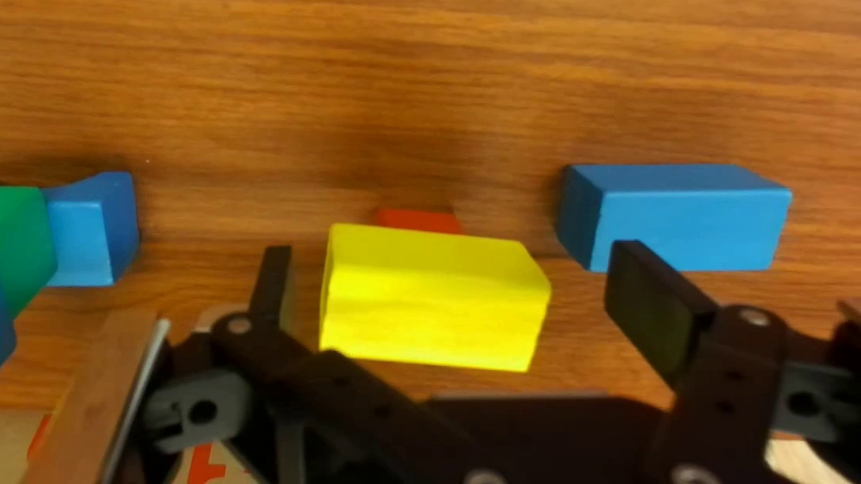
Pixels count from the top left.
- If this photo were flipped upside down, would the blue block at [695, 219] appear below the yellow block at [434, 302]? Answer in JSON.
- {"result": "yes"}
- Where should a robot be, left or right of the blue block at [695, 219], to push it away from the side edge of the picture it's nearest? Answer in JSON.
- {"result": "right"}
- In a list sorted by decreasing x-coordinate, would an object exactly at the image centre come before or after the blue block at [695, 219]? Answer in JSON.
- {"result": "after"}
